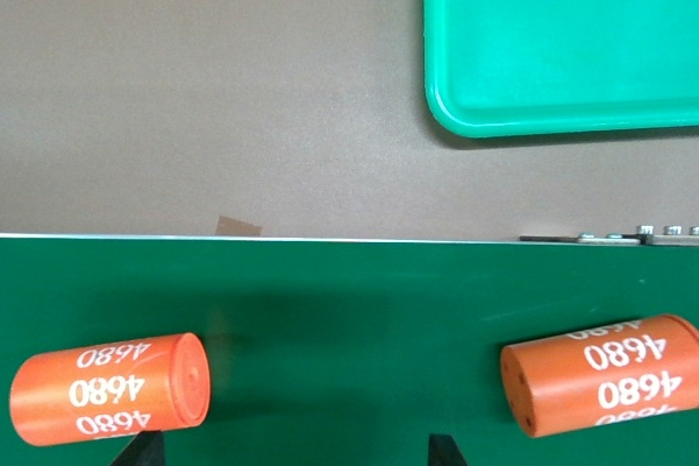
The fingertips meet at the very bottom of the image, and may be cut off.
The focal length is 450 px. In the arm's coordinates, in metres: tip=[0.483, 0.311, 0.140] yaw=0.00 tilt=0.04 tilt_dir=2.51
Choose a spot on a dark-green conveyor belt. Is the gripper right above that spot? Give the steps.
Dark-green conveyor belt: pixel (339, 337)
Where the gripper would land: (312, 379)
Gap right in the picture ≈ 0.015 m
Gap up in the picture ≈ 0.023 m
Picture right, in the arm's axes = (cos(yaw), sin(yaw)) = (cos(0.00), sin(0.00)) = (1.000, 0.000)
Picture up, in the arm's axes = (-sin(yaw), cos(yaw)) = (0.000, 1.000)
Move = gap right · picture right + gap up · picture up = 0.015 · (1.000, 0.000) + 0.023 · (0.000, 1.000) = (0.015, 0.023) m
New position = tip + move = (0.483, 0.311) + (0.015, 0.023) = (0.498, 0.334) m
Length of the move = √(0.015² + 0.023²) = 0.027 m
Lined up (within 0.02 m)? 0.027 ≥ 0.02, so no
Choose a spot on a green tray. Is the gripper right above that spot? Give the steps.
Green tray: pixel (561, 71)
Where the gripper would land: (312, 379)
Gap right in the picture ≈ 0.157 m
Gap up in the picture ≈ 0.179 m
Picture right, in the arm's axes = (cos(yaw), sin(yaw)) = (cos(0.00), sin(0.00)) = (1.000, 0.000)
Picture up, in the arm's axes = (-sin(yaw), cos(yaw)) = (0.000, 1.000)
Move = gap right · picture right + gap up · picture up = 0.157 · (1.000, 0.000) + 0.179 · (0.000, 1.000) = (0.157, 0.179) m
New position = tip + move = (0.483, 0.311) + (0.157, 0.179) = (0.640, 0.490) m
Length of the move = √(0.157² + 0.179²) = 0.238 m
Lined up (within 0.02 m)? 0.238 ≥ 0.02, so no
